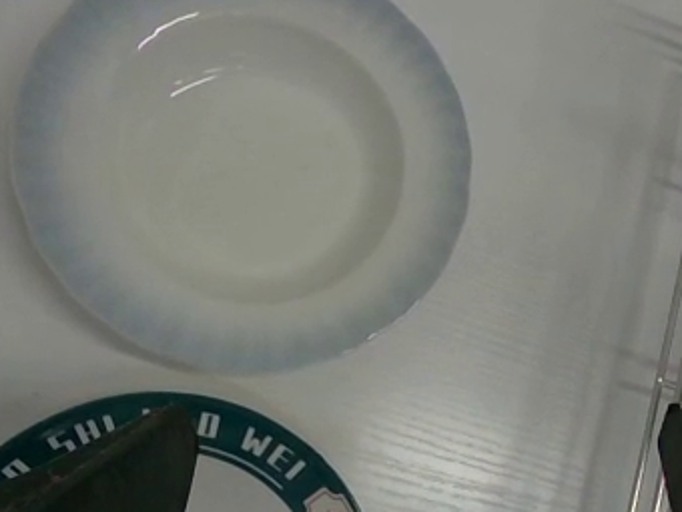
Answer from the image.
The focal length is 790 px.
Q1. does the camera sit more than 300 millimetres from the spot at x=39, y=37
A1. Yes

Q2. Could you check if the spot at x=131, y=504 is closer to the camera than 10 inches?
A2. Yes

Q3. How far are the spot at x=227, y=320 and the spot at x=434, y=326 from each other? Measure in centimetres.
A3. 9.0 centimetres

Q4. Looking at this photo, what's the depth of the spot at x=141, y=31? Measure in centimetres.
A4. 35.3 centimetres

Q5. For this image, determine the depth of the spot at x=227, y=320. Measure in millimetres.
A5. 333 millimetres

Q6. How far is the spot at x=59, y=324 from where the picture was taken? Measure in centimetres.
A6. 33.4 centimetres

